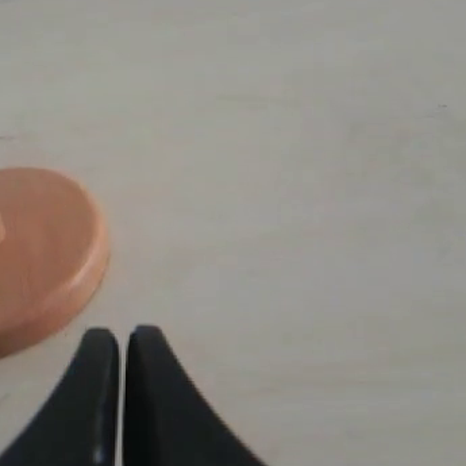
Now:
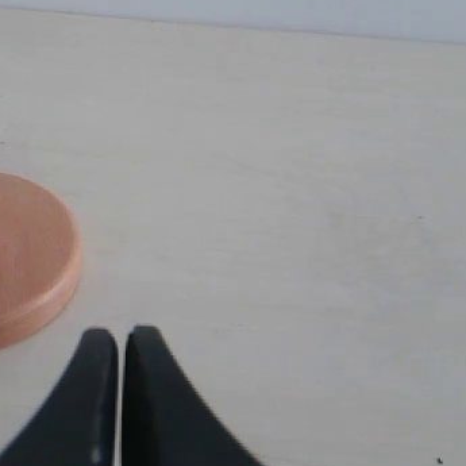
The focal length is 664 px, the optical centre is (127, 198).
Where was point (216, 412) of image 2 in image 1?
[268, 352]
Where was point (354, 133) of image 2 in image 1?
[359, 37]
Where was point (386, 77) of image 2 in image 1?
out of view
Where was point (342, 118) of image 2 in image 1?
[344, 25]
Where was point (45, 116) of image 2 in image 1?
[45, 101]
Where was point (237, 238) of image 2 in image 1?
[257, 174]
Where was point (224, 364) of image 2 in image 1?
[267, 302]
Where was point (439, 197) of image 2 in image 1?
[460, 81]
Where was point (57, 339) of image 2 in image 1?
[98, 316]
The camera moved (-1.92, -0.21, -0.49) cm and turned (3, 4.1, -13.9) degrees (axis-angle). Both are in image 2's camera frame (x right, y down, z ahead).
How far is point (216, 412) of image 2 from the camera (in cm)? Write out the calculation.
Same point in image 1: (268, 352)
Lens distortion: small
Corrected for the turn = (268, 352) rotated by (-3, -4.1, 13.9) degrees = (176, 411)
Shift in x = 176 - 216 = -40 px
Pixels from centre = 176 - 127 = 49 px
Depth = (focal length × move right - pixels from centre × move ahead) / shift = (664 × (-1.92) - 49 × (-0.49)) / (-40) = (-1274.88 - (-24.01)) / (-40) = -1250.87 / (-40) = 31.3 cm
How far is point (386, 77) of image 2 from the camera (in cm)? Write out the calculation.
Same point in image 1: out of view, so can't triangulate
Depth by eye ≈ 57.9 cm
